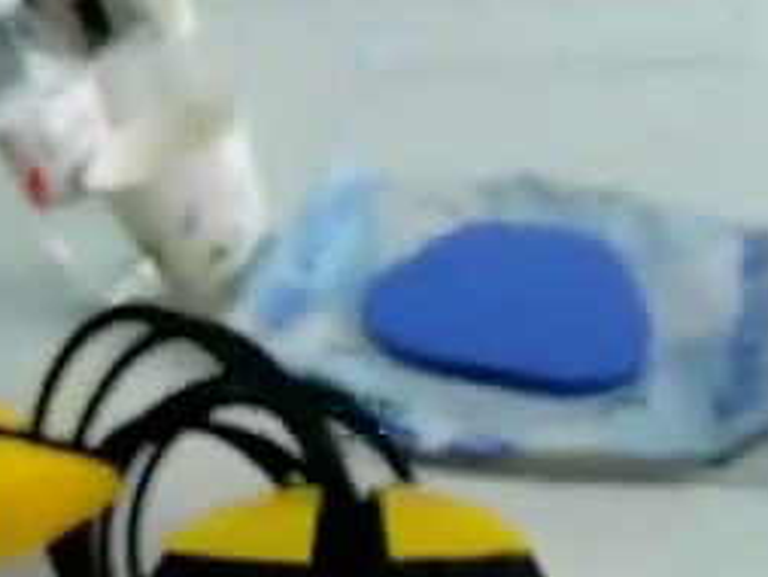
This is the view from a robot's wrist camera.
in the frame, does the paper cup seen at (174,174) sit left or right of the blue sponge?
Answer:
Left.
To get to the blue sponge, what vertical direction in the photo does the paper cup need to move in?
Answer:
Down.
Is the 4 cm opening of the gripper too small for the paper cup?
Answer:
Yes.
